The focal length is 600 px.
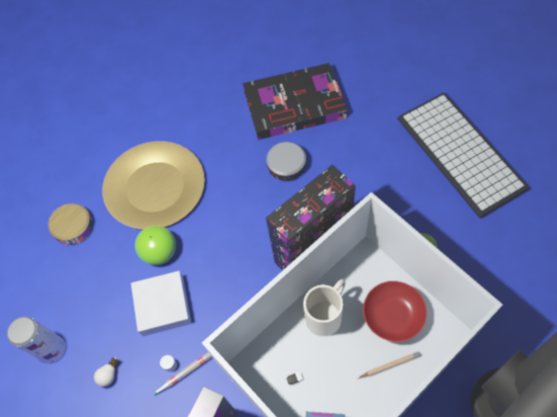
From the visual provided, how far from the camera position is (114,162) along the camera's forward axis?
133.9cm

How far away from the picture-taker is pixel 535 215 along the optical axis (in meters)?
1.225

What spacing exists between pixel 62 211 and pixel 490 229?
2.918ft

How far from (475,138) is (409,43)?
0.318 metres

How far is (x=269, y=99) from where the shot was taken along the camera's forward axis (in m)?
1.373

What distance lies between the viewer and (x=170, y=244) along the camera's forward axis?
1.194 metres

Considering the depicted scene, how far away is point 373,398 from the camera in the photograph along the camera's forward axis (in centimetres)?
107.6

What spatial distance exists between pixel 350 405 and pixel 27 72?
109.8 cm

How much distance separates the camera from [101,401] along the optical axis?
111.4cm

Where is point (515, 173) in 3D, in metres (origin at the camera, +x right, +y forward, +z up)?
(0.510, 1.259, 0.076)

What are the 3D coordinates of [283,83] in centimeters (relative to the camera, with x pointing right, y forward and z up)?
(1.2, 139.2, 28.9)

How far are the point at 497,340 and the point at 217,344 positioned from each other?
0.530 metres

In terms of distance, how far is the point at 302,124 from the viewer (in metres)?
1.348

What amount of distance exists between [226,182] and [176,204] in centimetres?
11.6

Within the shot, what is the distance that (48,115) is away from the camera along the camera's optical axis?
1.432 metres

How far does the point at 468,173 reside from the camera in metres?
1.264

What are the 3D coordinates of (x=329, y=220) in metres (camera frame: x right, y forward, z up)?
(0.094, 1.085, -0.023)
